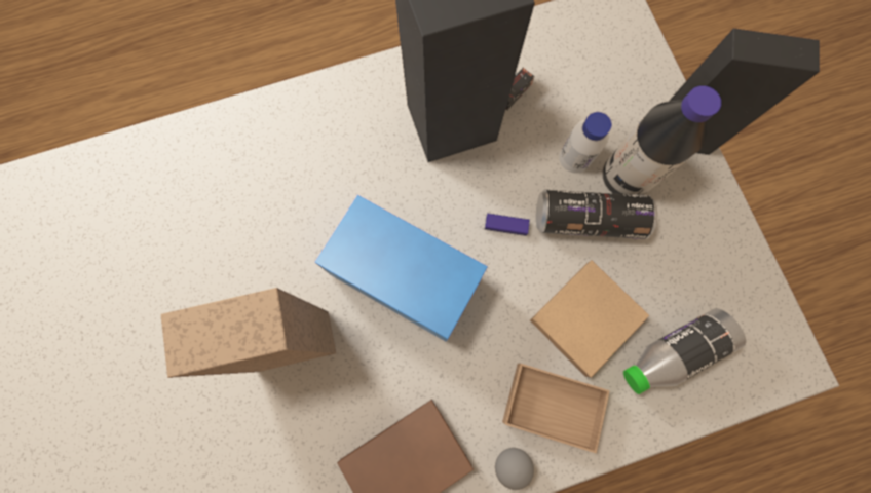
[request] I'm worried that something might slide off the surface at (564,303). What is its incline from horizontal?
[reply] Approx. 0°
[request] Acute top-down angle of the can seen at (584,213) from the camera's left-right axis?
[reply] Approx. 4°
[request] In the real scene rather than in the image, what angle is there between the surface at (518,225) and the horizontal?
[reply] Approx. 1°
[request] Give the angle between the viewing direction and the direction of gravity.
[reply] Approx. 13°
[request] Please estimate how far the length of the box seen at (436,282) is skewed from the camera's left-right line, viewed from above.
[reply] Approx. 30°
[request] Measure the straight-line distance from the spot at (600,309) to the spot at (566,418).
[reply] Approx. 5 inches
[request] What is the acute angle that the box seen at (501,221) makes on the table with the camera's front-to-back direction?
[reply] Approx. 81°
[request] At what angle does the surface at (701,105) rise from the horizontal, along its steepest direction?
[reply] Approx. 0°
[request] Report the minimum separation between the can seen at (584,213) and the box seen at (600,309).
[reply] Approx. 1 inch
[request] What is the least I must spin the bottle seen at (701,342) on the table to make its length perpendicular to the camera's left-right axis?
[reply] Approx. 63°
